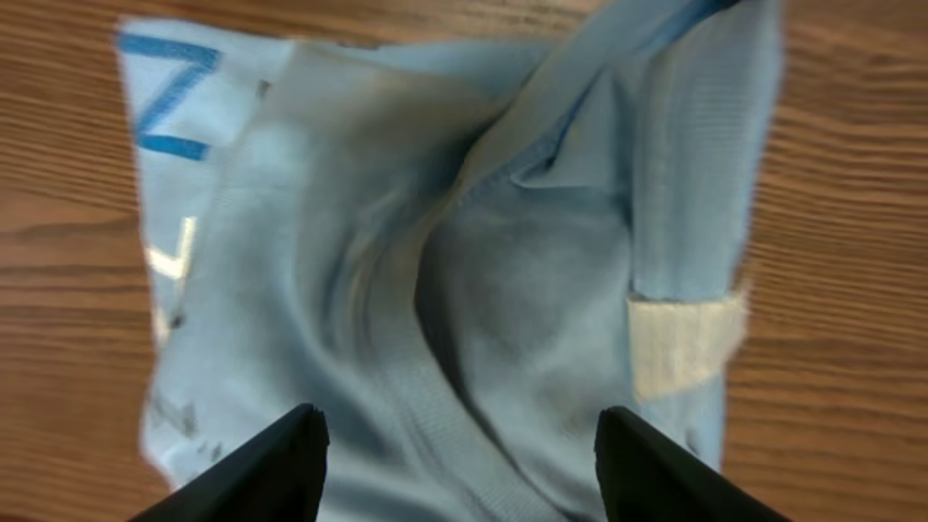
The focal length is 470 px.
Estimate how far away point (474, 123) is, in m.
0.153
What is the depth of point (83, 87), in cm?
16.7
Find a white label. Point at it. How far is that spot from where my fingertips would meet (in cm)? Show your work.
Where the fingertips would meet: at (458, 431), depth ≈ 9.5 cm
White label: at (683, 341), depth ≈ 16.5 cm
Ahead = object depth − fingertip depth = 16.5 − 9.5 = 7.0 cm
Right of the fingertips ≈ 7.9 cm
Down from the fingertips ≈ -0.6 cm
Total distance = √(ahead² + right² + down²) = √(7.0² + 7.9² + (-0.6)²) = 10.6 cm
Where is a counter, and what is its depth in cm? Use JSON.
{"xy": [60, 434], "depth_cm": 22.5}
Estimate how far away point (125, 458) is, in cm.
22.5
